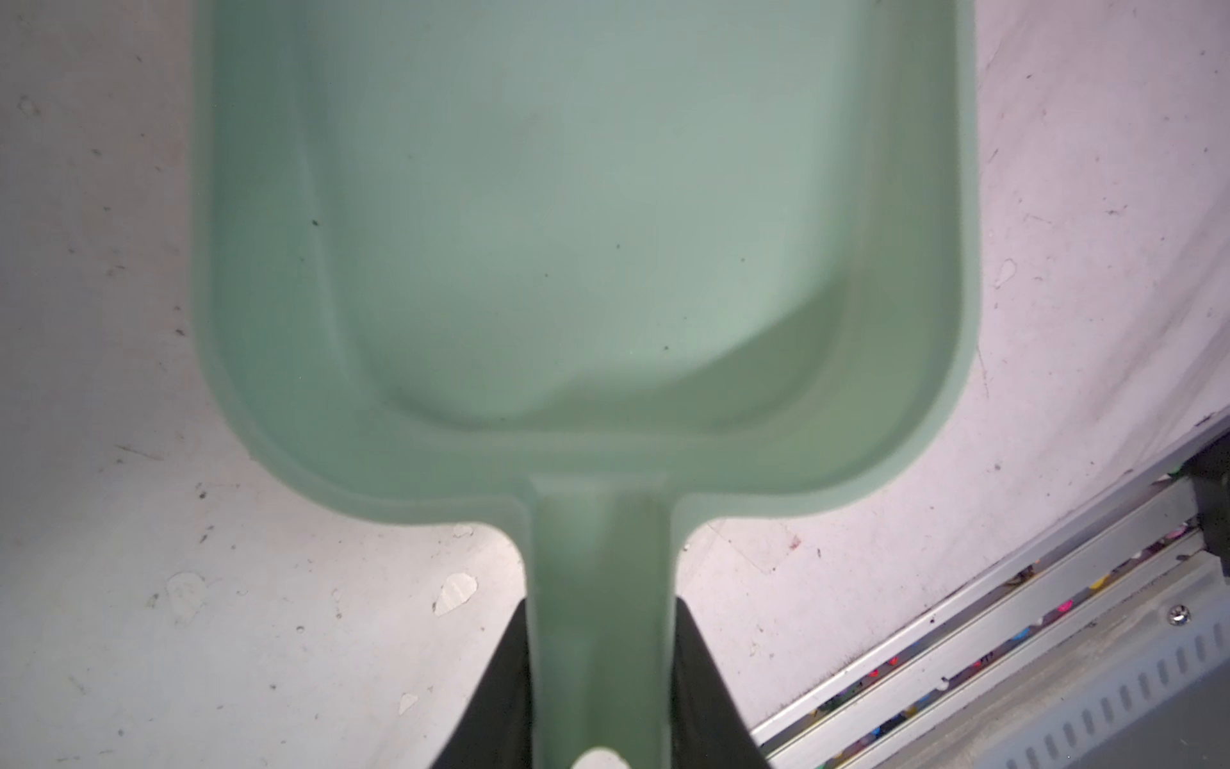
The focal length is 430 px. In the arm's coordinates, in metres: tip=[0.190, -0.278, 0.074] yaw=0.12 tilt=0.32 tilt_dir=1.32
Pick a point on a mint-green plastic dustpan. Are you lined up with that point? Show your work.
Mint-green plastic dustpan: at (587, 273)
Where the gripper would land: (600, 629)
Error right in the image: about 0.000 m
Error up in the image: about 0.073 m
Image right, in the arm's axes = (cos(yaw), sin(yaw)) = (cos(0.12), sin(0.12)) = (0.993, 0.120)
Image up, in the arm's axes = (-sin(yaw), cos(yaw)) = (-0.120, 0.993)
Move = error right * image right + error up * image up = 0.000 * (0.993, 0.120) + 0.073 * (-0.120, 0.993) = (-0.009, 0.072) m
Target = tip + move = (0.190, -0.278) + (-0.009, 0.072) = (0.181, -0.206) m
Distance to move = sqrt((-0.009)^2 + 0.072^2) = 0.073 m
Lined up (within 0.02 m)? 0.073 >= 0.02, so no
